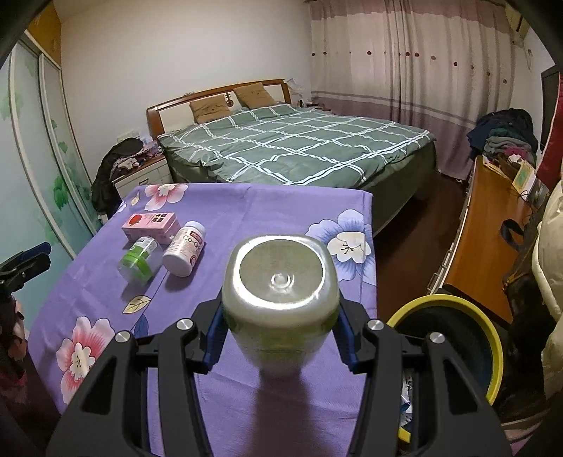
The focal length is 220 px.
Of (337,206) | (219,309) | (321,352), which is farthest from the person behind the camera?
(337,206)

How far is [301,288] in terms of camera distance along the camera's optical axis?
8.9 centimetres

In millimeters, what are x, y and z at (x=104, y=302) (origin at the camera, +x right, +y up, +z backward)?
(-289, -120, -255)

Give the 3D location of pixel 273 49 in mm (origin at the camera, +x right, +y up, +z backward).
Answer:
(-82, 2519, -2242)

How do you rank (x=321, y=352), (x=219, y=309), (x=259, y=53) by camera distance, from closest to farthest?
1. (x=219, y=309)
2. (x=321, y=352)
3. (x=259, y=53)

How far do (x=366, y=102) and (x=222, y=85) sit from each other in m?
1.917

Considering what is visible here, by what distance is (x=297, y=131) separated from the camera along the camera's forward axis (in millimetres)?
1569

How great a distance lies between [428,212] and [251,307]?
1976 mm

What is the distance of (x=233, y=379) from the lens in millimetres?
177

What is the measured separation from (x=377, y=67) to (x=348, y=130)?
1651 mm

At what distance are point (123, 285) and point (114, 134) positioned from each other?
2.312 meters

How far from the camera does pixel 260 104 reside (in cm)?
232.2

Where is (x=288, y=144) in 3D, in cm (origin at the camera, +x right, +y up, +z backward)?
(5.9, 54.1, -129.2)

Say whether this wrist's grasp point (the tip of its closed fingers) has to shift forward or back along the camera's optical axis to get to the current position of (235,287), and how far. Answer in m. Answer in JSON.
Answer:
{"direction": "back", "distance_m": 0.041}

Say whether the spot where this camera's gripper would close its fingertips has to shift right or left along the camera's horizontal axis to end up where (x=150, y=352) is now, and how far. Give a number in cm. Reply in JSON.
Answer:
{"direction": "left", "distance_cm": 4.9}

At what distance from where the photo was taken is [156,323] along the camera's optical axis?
0.759 ft

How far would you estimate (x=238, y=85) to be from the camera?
2.236m

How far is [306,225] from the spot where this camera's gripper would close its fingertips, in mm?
229

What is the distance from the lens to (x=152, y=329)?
223 mm

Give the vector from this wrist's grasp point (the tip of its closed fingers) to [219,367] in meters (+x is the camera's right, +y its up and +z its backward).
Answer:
(-0.064, -0.108, -0.059)

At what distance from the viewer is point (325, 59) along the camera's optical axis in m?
2.469

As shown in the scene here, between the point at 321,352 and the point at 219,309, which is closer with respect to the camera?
the point at 219,309

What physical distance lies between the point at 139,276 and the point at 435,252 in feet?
5.279

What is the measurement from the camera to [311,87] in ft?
9.615

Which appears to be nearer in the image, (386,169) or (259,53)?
(386,169)

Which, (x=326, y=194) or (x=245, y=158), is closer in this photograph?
(x=326, y=194)

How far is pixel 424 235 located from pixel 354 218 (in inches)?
55.37
